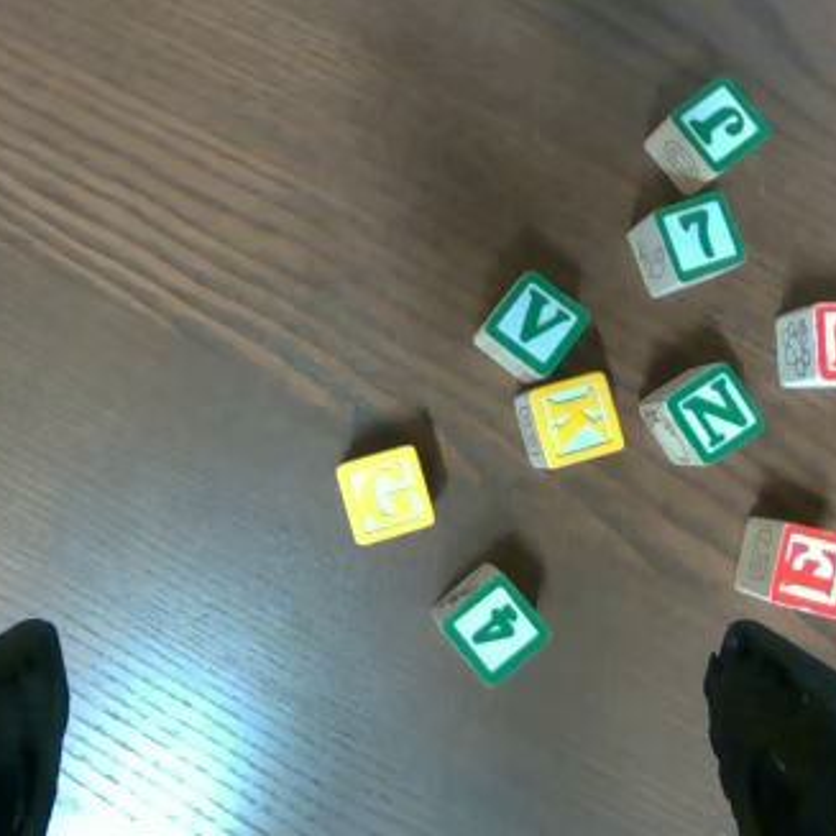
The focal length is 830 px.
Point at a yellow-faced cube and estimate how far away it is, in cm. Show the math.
Location: (384, 494)
Opposite edges: (345, 507), (426, 484)
Span in pixels = √((426 - 345)² + (507 - 484)²) = 84 px
Actual span ≈ 3.1 cm
Distance from the camera = focal length × actual span / span in pixels = 830 × 3.1 / 84 = 30.6 cm
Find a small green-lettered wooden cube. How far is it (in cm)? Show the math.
Location: (487, 617)
Opposite edges: (458, 651), (523, 597)
Span in pixels = √((523 - 458)² + (651 - 597)²) = 85 px
Actual span ≈ 3.0 cm
Distance from the camera = focal length × actual span / span in pixels = 830 × 3.0 / 85 = 29.3 cm
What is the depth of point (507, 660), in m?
0.30
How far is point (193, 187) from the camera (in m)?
0.34
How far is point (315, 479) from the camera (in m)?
0.33
